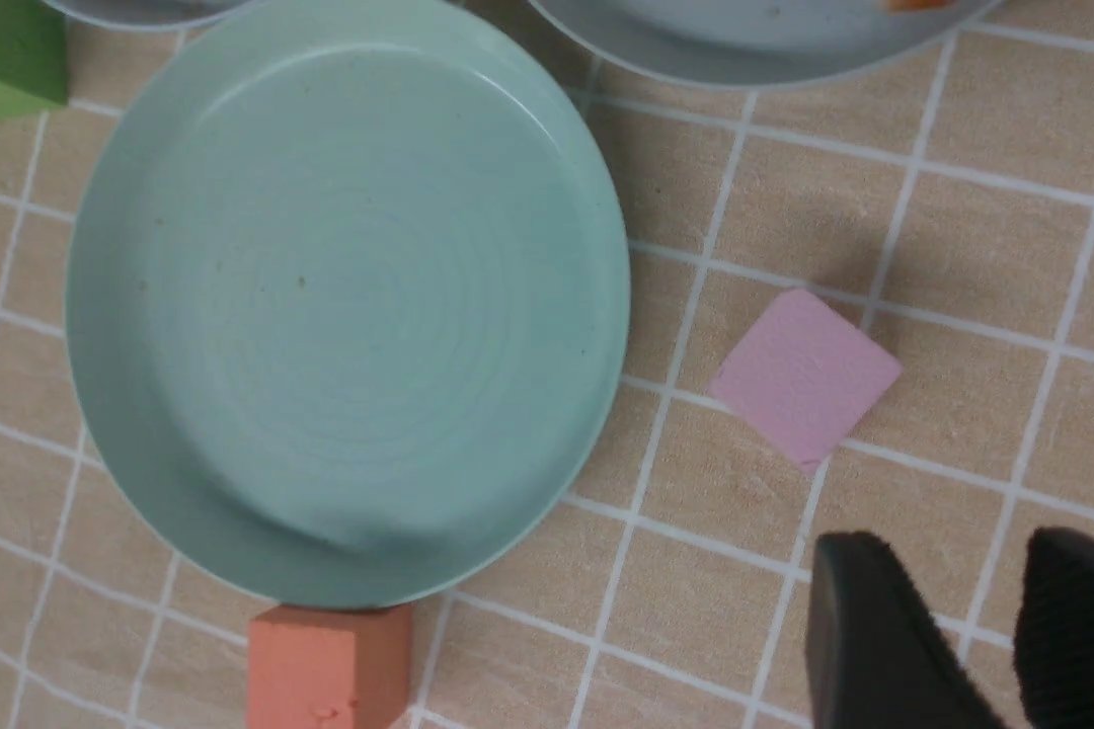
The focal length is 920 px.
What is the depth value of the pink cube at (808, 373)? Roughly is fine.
Approx. 23cm

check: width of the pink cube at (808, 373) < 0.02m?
No

